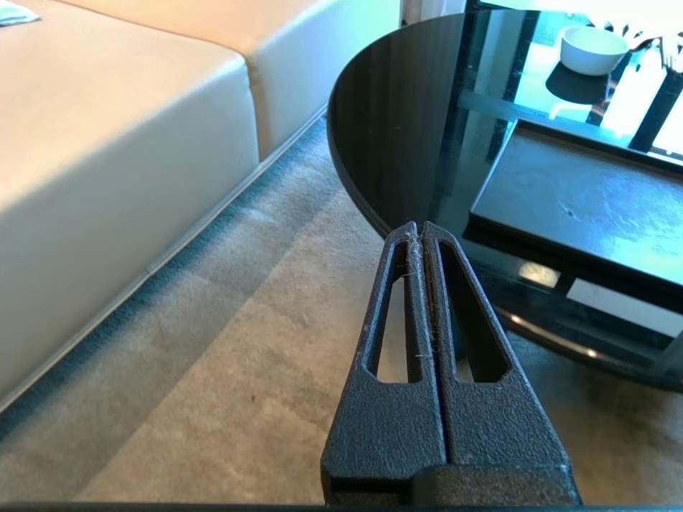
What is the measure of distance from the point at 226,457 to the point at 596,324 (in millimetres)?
633

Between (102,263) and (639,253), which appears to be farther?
(102,263)

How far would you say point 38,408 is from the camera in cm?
86.9

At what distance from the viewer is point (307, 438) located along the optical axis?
0.822 m

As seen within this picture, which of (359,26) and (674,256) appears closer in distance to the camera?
(674,256)

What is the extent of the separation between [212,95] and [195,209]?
0.225 metres

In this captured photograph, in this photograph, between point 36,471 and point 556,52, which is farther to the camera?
point 556,52

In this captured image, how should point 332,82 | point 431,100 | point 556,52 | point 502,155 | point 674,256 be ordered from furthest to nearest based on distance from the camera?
point 332,82, point 556,52, point 431,100, point 502,155, point 674,256

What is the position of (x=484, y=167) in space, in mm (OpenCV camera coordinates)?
(196, -120, 635)

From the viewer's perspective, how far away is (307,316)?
1.007m

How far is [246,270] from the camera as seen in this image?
3.620 feet

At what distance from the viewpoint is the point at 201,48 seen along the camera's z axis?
3.116 ft

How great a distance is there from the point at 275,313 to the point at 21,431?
478mm

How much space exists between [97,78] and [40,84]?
82 millimetres

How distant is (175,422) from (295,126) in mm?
758

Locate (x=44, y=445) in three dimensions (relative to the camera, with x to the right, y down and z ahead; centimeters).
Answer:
(-50.0, 32.1, 82.3)

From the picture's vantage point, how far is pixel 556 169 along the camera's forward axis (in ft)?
2.042

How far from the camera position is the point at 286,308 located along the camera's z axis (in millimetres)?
1024

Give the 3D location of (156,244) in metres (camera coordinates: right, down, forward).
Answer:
(-0.342, -0.020, 0.903)

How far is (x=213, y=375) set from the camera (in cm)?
90.9

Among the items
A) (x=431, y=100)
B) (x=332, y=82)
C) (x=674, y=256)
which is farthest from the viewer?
(x=332, y=82)

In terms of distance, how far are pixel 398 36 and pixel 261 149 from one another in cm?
41.5

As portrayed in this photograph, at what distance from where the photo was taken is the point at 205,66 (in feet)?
2.951
